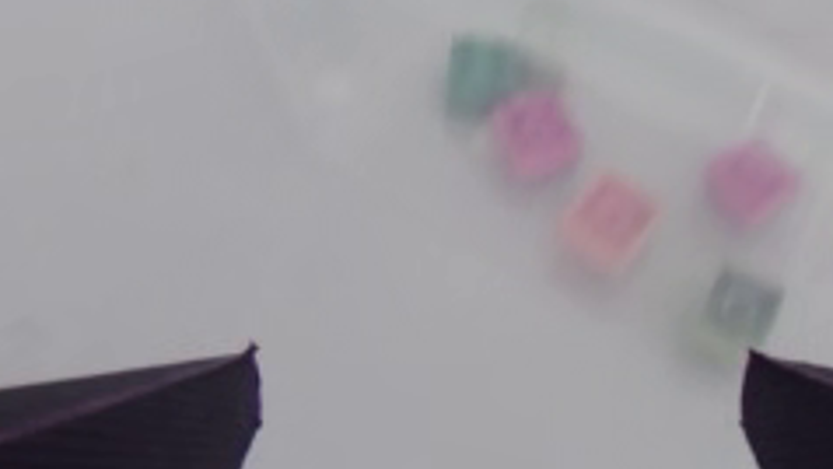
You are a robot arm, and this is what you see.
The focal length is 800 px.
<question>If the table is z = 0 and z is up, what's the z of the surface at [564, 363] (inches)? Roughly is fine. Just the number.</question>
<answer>0</answer>
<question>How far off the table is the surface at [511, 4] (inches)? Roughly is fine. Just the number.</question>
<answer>7</answer>
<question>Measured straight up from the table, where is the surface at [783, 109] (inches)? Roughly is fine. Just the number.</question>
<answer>7</answer>
